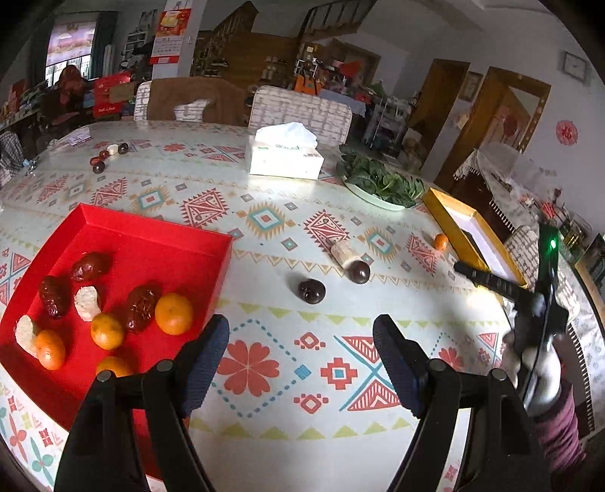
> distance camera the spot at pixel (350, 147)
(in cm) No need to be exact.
49
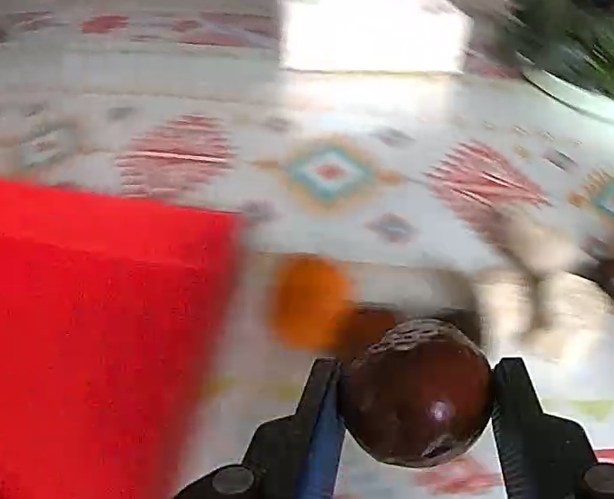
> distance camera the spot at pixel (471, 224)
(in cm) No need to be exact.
28
